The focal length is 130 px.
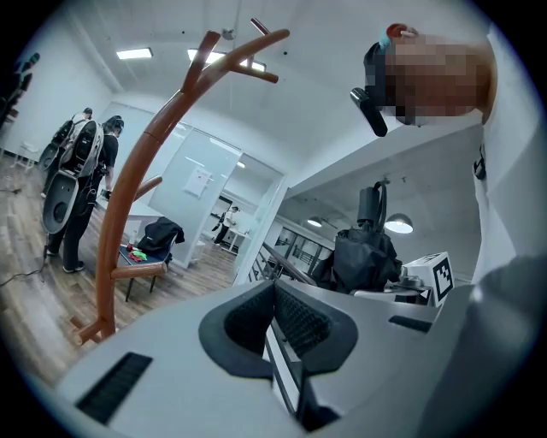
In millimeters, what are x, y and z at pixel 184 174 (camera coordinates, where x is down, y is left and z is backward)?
(-802, 1731, -2118)

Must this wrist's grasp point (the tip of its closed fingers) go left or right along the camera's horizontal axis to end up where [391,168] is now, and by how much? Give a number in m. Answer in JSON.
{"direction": "right", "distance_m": 2.479}

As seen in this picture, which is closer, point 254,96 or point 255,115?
point 254,96

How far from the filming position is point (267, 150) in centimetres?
261.7

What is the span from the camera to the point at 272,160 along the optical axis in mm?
2644

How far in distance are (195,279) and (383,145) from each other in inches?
122.15

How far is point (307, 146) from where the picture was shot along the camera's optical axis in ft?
8.733

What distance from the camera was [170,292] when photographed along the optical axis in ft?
4.242

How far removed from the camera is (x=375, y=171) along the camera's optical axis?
242.9 centimetres

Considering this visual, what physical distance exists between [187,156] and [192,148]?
0.682ft

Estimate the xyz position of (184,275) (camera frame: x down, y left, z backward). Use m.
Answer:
(1.032, 1.554, -1.840)

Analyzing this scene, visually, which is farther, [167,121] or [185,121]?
[185,121]

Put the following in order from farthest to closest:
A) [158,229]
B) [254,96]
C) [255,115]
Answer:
1. [255,115]
2. [254,96]
3. [158,229]

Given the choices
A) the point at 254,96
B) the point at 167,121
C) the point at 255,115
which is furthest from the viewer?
the point at 255,115

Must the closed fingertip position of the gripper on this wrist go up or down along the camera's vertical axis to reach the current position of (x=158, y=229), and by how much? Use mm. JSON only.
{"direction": "down", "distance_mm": 105}

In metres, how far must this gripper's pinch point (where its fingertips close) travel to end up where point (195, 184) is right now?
2.640

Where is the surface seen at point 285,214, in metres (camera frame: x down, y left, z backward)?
(-0.071, -0.477, -5.465)

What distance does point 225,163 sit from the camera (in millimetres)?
2364

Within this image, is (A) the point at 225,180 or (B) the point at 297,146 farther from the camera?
(B) the point at 297,146

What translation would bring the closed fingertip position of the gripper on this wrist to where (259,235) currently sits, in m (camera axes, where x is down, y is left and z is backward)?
(0.332, 0.306, -2.378)

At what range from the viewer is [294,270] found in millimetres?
1294

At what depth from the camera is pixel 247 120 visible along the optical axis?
2.505 meters

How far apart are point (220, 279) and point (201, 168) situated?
225.9cm

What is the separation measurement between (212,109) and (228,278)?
3.878 m

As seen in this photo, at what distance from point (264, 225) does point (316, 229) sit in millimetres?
3667

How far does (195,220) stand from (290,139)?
8.652ft

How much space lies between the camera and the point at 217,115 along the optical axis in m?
2.318
